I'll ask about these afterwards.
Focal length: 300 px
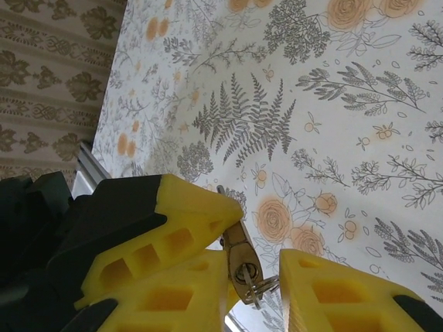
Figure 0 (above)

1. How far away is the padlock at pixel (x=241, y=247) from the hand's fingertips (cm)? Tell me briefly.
Around 2.3 cm to the padlock at pixel (x=241, y=247).
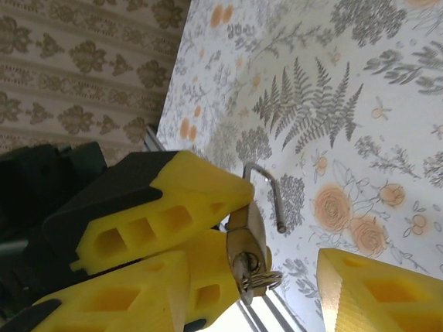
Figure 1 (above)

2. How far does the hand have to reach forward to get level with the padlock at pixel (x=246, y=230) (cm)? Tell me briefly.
Around 1.2 cm to go.
